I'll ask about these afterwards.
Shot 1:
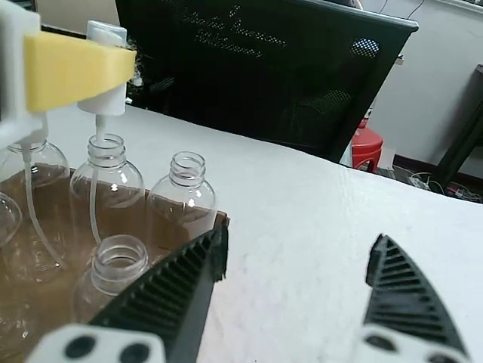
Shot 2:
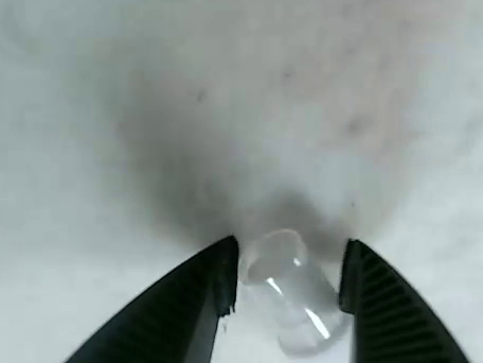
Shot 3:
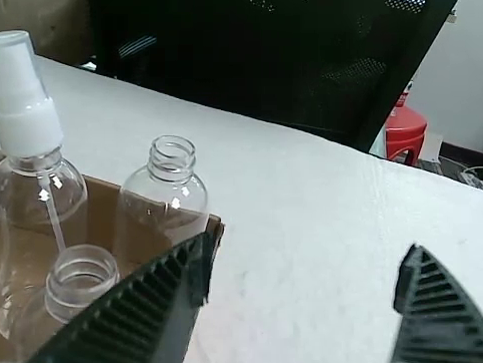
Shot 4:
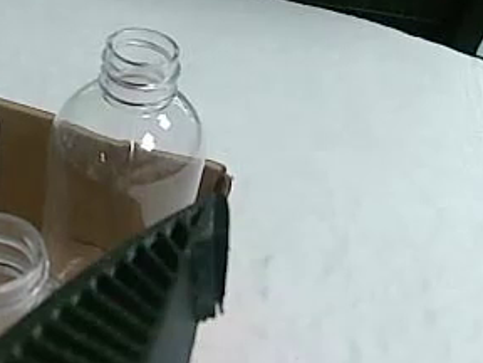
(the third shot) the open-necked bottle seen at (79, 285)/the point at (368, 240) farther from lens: the point at (368, 240)
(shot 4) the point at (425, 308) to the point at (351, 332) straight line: 3cm
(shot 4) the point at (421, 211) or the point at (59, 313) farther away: the point at (421, 211)
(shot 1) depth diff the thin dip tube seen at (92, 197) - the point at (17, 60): 9cm
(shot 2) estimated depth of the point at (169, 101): 12cm
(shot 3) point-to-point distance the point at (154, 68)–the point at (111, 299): 58cm
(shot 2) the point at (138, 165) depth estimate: 13cm
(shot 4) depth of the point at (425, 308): 30cm
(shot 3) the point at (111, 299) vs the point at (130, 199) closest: the point at (111, 299)
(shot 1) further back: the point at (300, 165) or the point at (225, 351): the point at (300, 165)
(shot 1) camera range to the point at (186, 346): 9cm
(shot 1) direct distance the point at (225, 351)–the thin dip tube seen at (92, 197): 13cm
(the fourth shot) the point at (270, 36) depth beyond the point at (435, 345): 14cm
